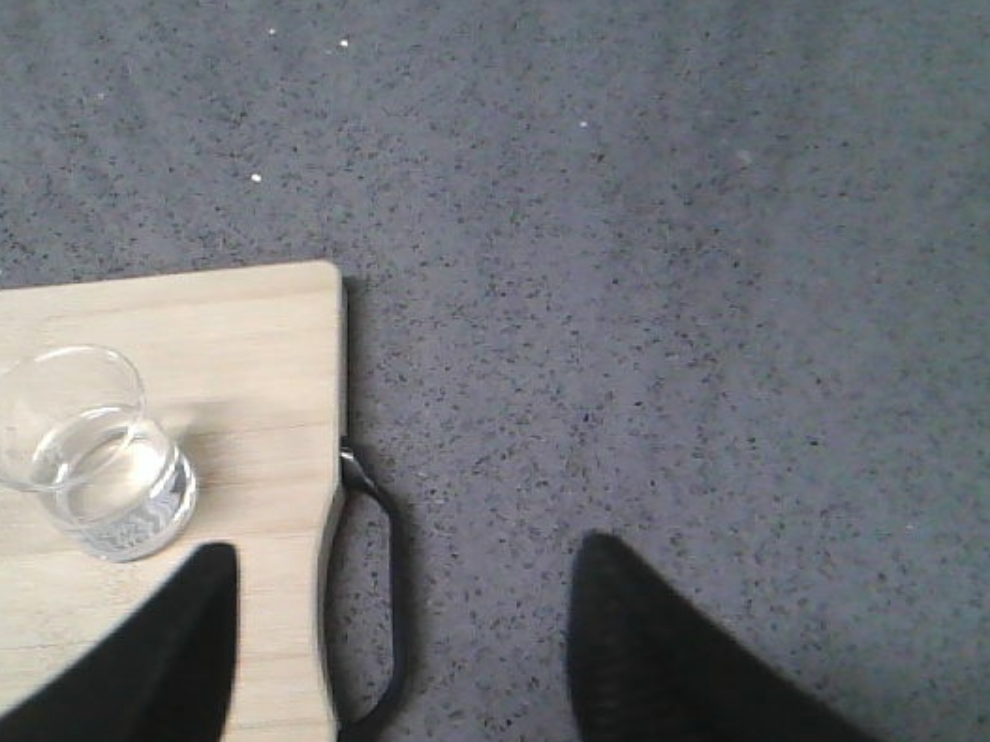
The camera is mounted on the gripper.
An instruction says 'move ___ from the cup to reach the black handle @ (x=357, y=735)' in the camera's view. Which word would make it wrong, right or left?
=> left
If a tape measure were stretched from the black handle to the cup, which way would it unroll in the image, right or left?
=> left
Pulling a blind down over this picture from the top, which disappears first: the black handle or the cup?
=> the cup
